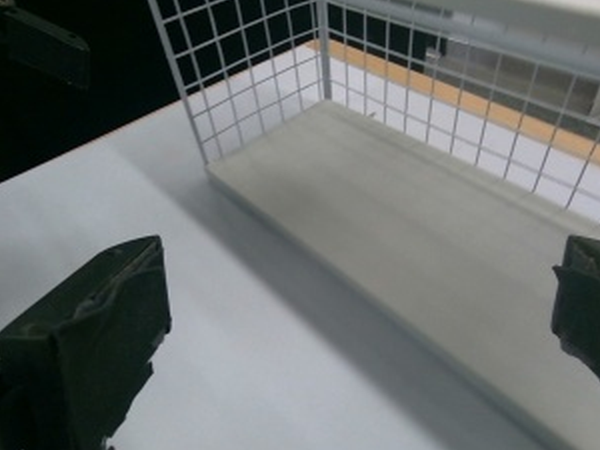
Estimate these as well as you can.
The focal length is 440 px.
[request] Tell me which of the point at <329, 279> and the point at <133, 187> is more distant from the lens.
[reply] point at <133, 187>
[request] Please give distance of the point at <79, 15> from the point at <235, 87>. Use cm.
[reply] 76.8
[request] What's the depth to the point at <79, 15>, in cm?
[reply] 105.4
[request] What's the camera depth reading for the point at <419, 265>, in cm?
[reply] 28.8
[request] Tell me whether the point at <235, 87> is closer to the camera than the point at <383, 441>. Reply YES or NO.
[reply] NO
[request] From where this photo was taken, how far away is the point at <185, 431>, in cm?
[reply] 24.9
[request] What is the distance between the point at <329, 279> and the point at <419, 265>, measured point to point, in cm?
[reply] 6.4
